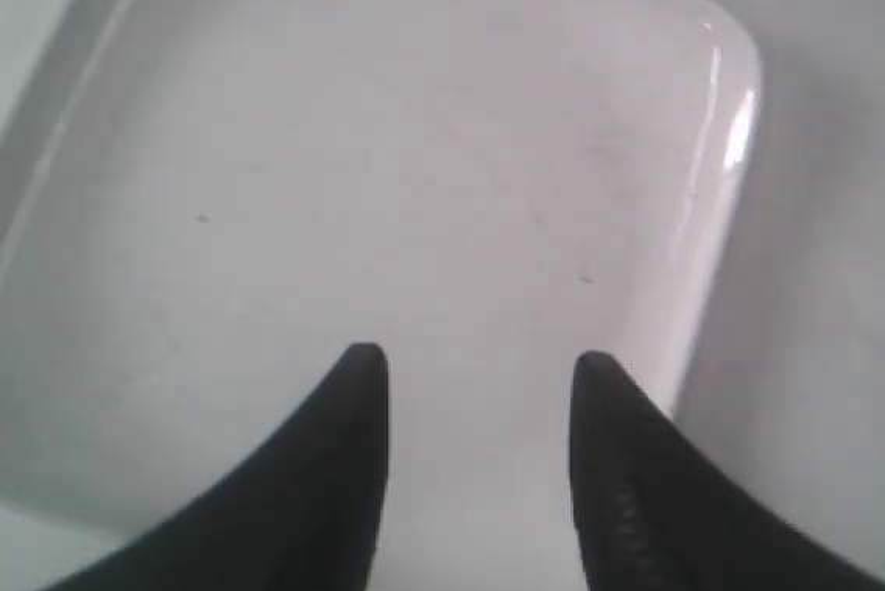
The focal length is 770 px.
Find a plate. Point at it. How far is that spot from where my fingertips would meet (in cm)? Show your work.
Where the fingertips would meet: at (492, 446), depth ≈ 12.0 cm
Plate: at (390, 134), depth ≈ 28.7 cm
Ahead = object depth − fingertip depth = 28.7 − 12.0 = 16.7 cm
Right of the fingertips ≈ -3.9 cm
Down from the fingertips ≈ -7.2 cm
Total distance = √(ahead² + right² + down²) = √(16.7² + (-3.9)² + (-7.2)²) = 18.6 cm
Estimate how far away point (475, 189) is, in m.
0.290
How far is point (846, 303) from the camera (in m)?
0.312
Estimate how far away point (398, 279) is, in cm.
27.9
